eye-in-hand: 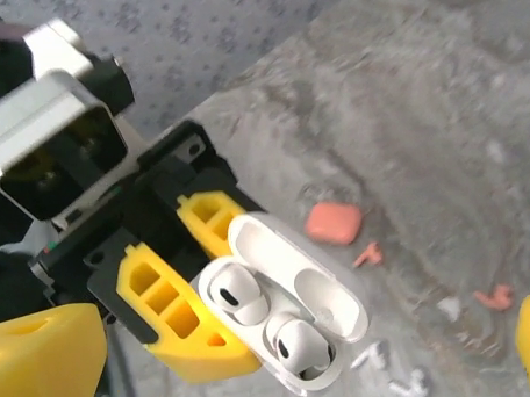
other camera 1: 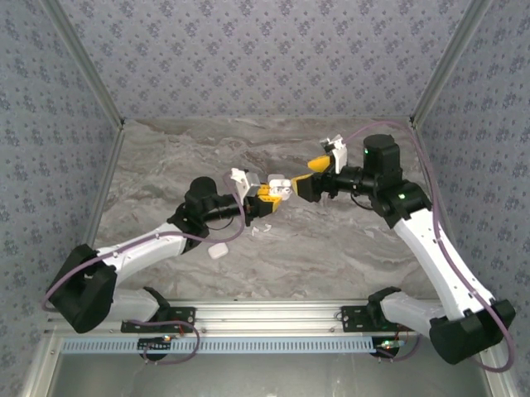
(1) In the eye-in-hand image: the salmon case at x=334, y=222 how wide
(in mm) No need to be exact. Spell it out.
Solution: Fifty-nine millimetres
